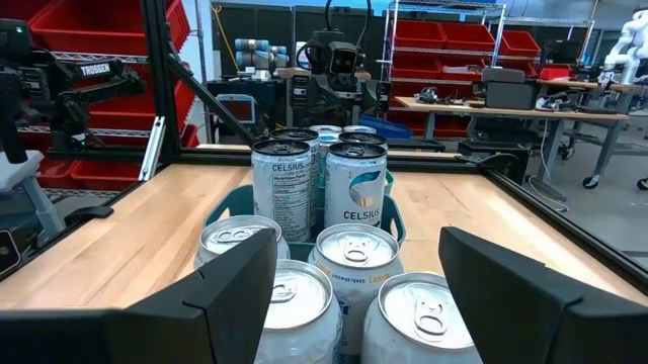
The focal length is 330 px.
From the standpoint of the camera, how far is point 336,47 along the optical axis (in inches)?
21.66

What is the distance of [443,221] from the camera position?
0.533m

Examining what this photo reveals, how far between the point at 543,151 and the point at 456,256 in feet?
12.399

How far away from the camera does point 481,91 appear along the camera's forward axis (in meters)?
2.888

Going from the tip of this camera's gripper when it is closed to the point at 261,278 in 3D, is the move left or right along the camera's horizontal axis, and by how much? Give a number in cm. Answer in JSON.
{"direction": "left", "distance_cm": 2.7}

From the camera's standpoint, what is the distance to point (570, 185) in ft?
10.536

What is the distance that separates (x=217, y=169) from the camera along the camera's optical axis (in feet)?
2.407

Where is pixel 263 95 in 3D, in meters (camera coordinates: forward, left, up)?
(2.945, 0.545, 0.793)

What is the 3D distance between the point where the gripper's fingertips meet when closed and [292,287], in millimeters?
79

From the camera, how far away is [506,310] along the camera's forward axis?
0.231ft

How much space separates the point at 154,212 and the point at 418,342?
19.45 inches

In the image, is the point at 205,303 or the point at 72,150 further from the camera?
the point at 72,150

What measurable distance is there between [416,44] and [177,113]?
3279mm

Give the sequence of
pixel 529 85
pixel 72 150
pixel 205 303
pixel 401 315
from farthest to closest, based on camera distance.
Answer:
1. pixel 529 85
2. pixel 72 150
3. pixel 401 315
4. pixel 205 303

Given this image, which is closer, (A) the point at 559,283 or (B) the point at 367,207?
(A) the point at 559,283

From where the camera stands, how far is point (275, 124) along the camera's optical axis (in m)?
3.100

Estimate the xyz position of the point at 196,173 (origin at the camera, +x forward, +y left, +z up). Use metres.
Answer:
(0.700, 0.272, 0.022)

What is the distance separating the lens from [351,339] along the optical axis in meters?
0.196

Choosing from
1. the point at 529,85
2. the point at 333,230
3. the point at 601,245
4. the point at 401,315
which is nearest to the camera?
the point at 401,315

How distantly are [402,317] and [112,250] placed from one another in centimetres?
40.5

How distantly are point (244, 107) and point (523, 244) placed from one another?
2.711 meters

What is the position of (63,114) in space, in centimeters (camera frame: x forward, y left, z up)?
(73.1, 58.9, 15.6)

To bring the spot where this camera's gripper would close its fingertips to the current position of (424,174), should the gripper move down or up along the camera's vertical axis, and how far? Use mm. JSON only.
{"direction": "up", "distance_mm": 40}

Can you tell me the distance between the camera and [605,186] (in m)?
3.216

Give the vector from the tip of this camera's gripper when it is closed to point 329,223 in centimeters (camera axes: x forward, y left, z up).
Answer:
(21.0, 0.6, -2.0)

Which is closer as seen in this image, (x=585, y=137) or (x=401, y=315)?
(x=401, y=315)

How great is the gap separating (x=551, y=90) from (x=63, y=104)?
3455 mm
